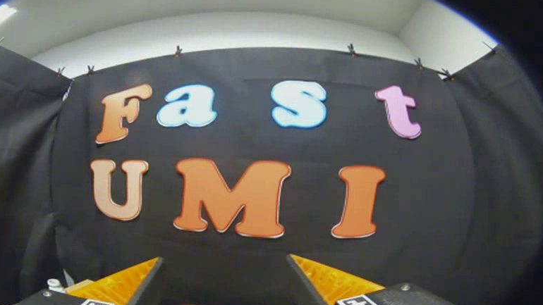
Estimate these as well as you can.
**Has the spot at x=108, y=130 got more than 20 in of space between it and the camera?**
Yep

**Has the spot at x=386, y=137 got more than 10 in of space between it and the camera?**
Yep

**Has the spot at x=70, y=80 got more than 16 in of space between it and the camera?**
Yep

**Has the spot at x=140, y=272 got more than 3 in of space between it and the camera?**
Yep

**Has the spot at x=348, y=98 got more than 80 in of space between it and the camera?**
Nope

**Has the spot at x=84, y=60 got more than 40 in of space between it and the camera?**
Yep

